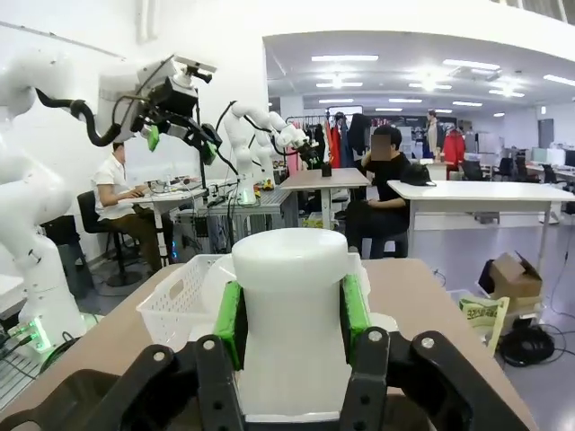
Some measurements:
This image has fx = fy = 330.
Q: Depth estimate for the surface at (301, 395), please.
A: Approx. 0.14 m
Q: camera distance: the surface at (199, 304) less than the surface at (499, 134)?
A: Yes
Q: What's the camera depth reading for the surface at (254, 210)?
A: Approx. 2.21 m
